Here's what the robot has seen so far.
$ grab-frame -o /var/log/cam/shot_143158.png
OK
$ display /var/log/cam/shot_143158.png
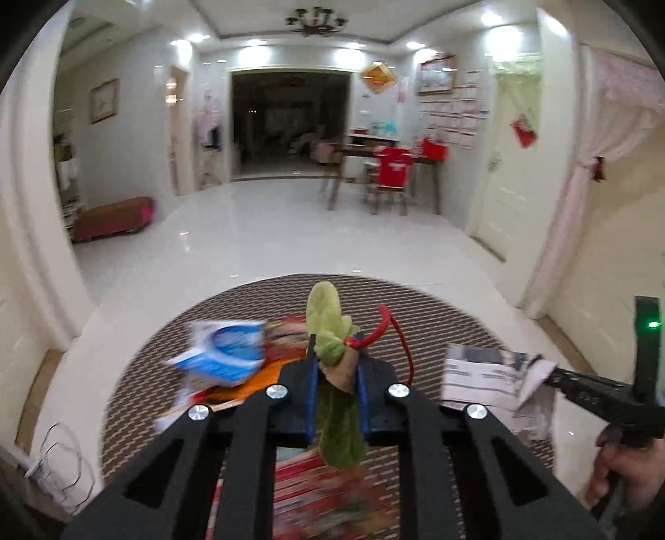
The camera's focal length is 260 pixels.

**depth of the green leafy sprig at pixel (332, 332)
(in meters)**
approx. 0.12 m

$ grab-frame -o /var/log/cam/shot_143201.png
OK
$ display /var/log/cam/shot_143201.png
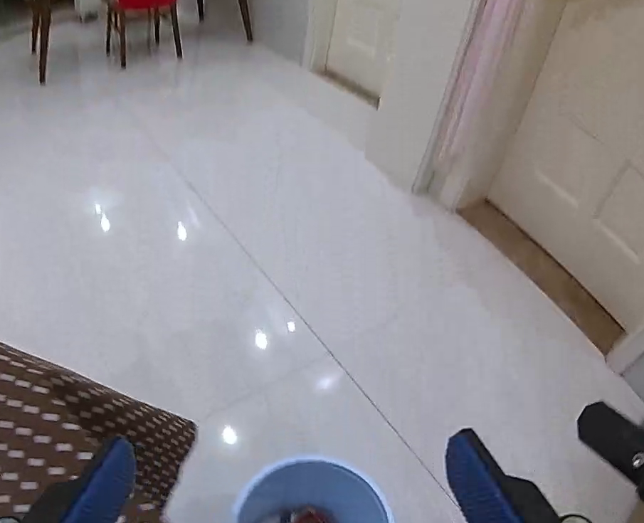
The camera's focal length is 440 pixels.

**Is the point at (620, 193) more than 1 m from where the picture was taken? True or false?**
true

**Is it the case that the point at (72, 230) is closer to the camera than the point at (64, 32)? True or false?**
true

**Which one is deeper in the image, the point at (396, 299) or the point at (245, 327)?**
the point at (396, 299)

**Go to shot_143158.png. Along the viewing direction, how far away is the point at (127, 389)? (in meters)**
approx. 0.24 m

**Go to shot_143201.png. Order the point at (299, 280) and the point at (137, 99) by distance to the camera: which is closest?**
the point at (299, 280)

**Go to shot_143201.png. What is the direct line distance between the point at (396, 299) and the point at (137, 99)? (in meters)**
approx. 1.69 m

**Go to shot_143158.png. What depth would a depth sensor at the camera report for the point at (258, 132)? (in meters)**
approx. 4.72 m

